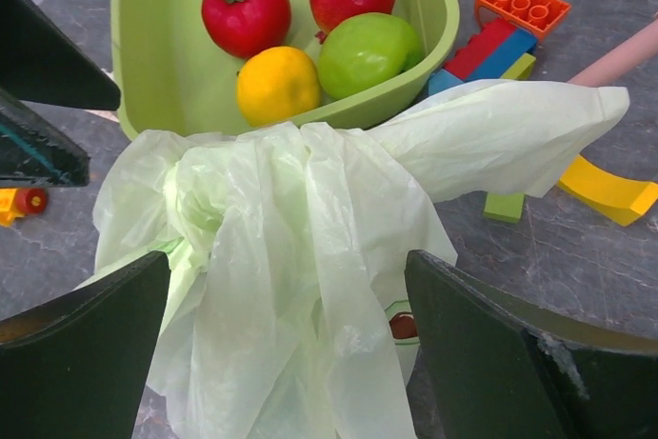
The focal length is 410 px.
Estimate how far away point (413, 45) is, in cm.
30.4
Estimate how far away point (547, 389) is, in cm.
6.8
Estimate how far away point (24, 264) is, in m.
0.41
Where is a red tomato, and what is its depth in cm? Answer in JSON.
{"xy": [246, 6], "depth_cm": 35.8}
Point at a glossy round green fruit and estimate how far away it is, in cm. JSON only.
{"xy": [371, 49], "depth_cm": 29.8}
